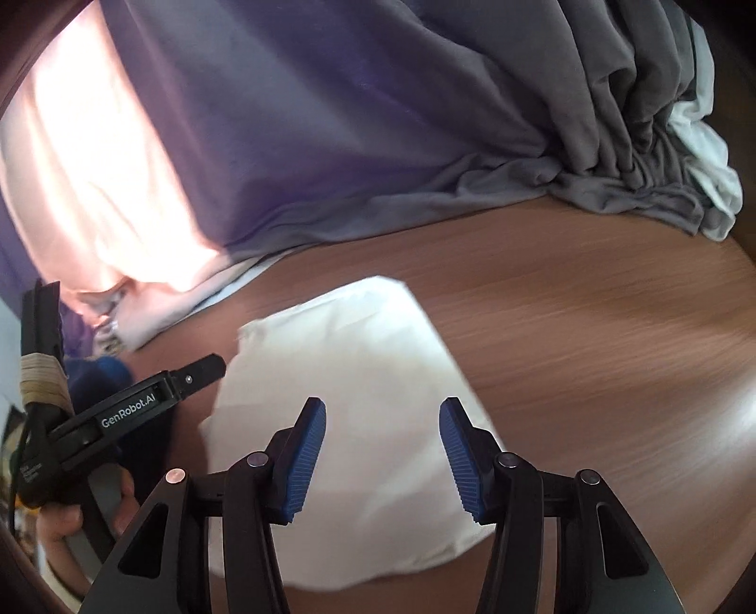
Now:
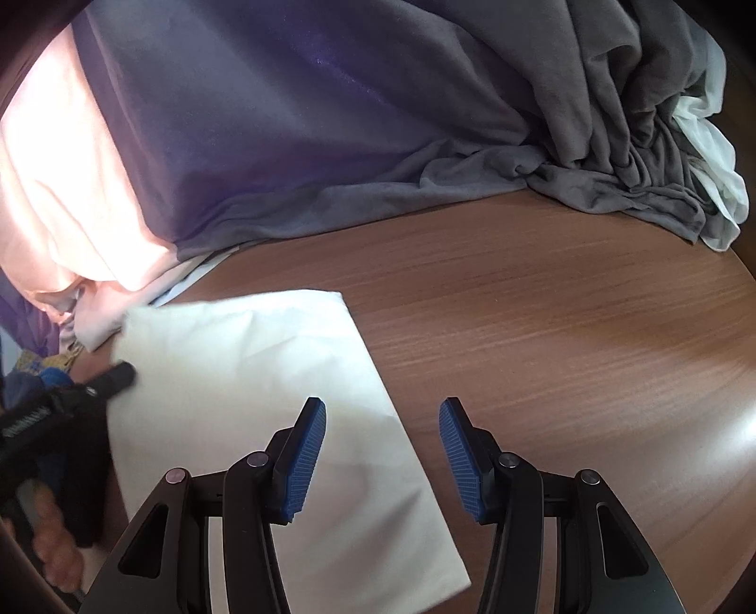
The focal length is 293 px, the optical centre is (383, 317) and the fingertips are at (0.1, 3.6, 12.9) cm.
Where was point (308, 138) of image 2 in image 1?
[361, 151]
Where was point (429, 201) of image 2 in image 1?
[465, 208]
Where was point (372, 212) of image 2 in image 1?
[417, 218]
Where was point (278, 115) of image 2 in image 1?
[335, 130]
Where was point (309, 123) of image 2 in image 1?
[361, 138]
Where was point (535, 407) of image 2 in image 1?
[565, 365]
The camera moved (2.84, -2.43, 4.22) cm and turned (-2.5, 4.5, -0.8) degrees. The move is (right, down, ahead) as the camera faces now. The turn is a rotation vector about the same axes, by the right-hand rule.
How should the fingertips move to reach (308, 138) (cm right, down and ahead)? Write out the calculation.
Same point in image 1: (361, 151)
Lens distortion: too large to triangulate
Depth by eye ≈ 24.6 cm
Right of the camera ≈ -7.5 cm
Down from the camera ≈ -18.0 cm
Offset = (right, down, depth) - fingertips = (-7.5, -18.0, 24.6) - (0.1, 3.6, 12.9) = (-7.6, -21.6, 11.7) cm
Between the fingers? no
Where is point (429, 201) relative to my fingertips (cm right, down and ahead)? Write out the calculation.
Same point in image 1: (465, 208)
Lens distortion: too large to triangulate
Depth by eye ≈ 29.4 cm
Right of the camera ≈ 5.0 cm
Down from the camera ≈ -12.5 cm
Offset = (right, down, depth) - fingertips = (5.0, -12.5, 29.4) - (0.1, 3.6, 12.9) = (4.9, -16.1, 16.5) cm
Between the fingers? no
